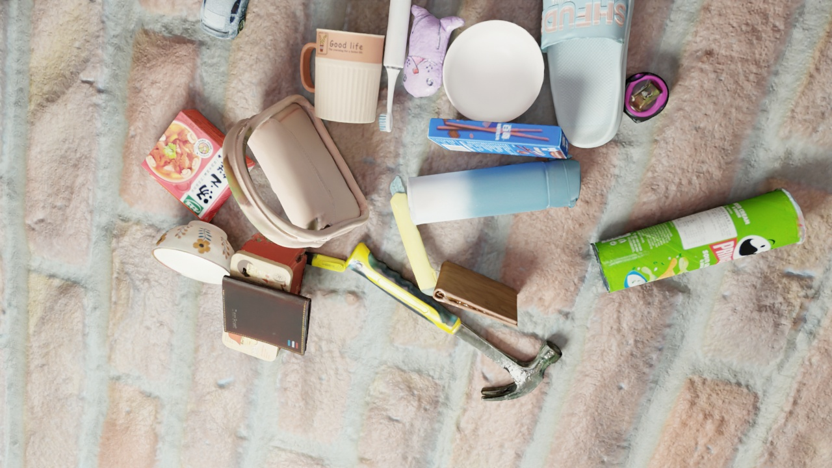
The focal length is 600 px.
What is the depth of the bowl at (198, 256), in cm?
84.0
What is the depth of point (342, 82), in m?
0.71
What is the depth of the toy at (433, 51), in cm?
74.1
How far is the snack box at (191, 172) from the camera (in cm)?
83.0
